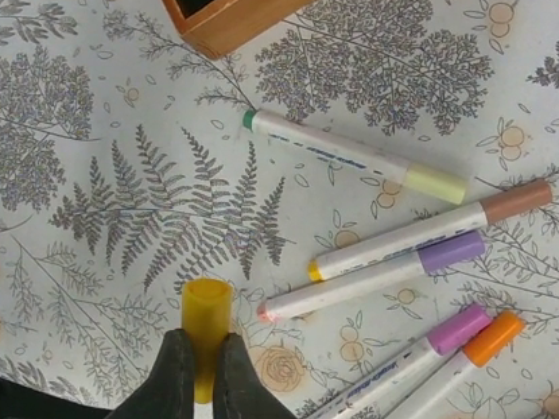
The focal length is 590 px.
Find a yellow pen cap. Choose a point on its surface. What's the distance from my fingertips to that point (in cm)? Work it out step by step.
Where the fingertips would meet: at (207, 345), depth ≈ 14.9 cm
Yellow pen cap: at (426, 179), depth ≈ 29.1 cm
Ahead = object depth − fingertip depth = 29.1 − 14.9 = 14.2 cm
Right of the fingertips ≈ 10.8 cm
Down from the fingertips ≈ -6.6 cm
Total distance = √(ahead² + right² + down²) = √(14.2² + 10.8² + (-6.6)²) = 19.0 cm
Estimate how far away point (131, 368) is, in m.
0.37
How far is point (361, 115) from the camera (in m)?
0.31
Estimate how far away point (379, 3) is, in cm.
30.1
